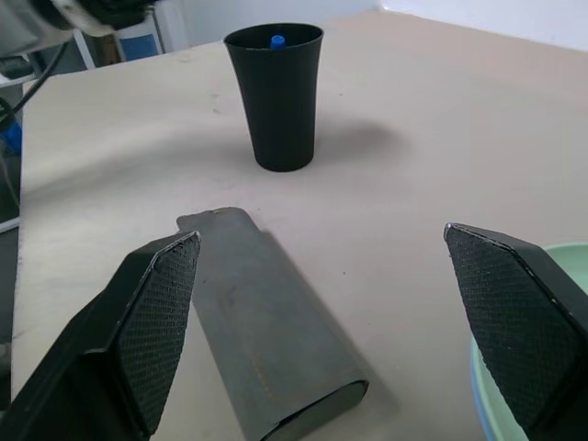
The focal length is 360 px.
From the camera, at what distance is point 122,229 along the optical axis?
0.30 metres

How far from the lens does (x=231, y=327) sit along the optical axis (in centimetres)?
18.8

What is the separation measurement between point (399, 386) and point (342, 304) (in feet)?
0.19

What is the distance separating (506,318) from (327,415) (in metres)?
0.12

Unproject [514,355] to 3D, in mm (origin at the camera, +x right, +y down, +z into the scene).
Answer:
(45, 27, 71)

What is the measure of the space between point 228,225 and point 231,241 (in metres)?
0.02

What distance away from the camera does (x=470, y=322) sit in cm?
8.9

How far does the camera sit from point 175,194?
0.33 meters

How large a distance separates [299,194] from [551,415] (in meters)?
0.26

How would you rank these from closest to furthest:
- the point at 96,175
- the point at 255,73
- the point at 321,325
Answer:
the point at 321,325
the point at 255,73
the point at 96,175

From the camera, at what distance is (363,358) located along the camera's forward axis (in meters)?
0.20

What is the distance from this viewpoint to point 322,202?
0.31 metres

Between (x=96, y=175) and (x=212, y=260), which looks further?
(x=96, y=175)

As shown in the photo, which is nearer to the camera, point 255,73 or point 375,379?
point 375,379

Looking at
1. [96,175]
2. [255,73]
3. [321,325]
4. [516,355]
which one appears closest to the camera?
[516,355]

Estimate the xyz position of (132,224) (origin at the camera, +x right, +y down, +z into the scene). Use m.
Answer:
(-0.127, 0.005, 0.300)

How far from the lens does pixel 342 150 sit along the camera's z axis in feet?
1.20

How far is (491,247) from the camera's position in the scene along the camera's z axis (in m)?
0.08

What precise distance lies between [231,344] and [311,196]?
6.45 inches

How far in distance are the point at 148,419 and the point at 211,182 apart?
28.6 cm

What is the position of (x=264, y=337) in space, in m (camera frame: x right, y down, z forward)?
(-0.011, 0.058, 0.177)

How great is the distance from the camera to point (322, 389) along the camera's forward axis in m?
0.15

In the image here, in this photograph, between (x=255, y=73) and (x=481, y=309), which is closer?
(x=481, y=309)
